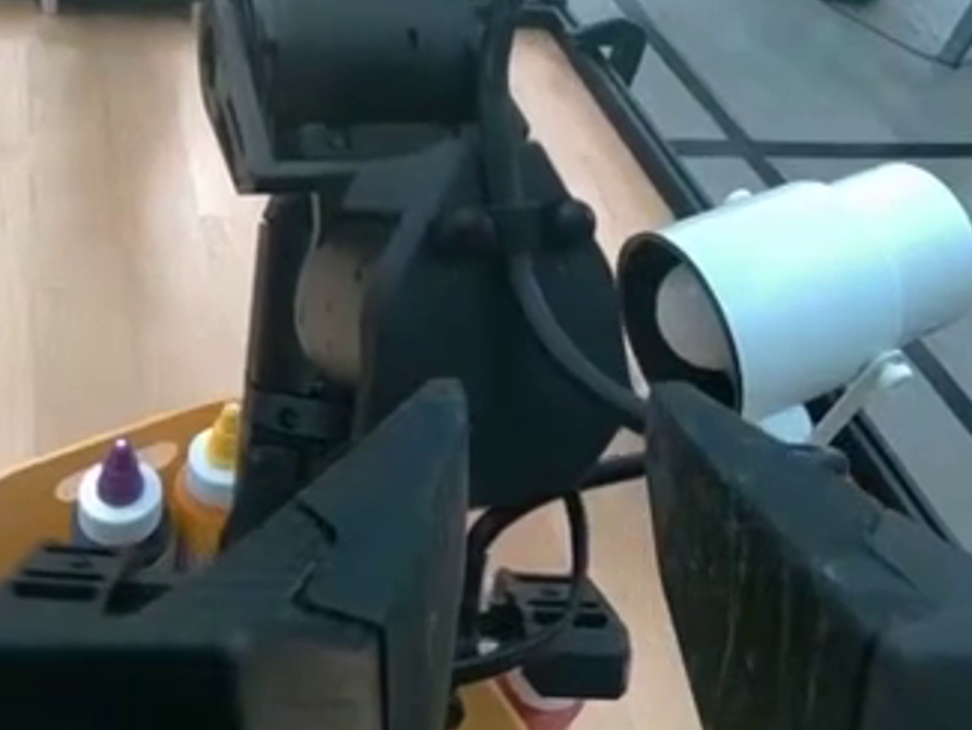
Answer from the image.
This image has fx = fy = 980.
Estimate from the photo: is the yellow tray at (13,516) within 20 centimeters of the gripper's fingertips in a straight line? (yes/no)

No.

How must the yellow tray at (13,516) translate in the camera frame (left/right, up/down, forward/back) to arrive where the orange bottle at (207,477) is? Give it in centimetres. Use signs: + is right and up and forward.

6.8, 1.3, 0.3

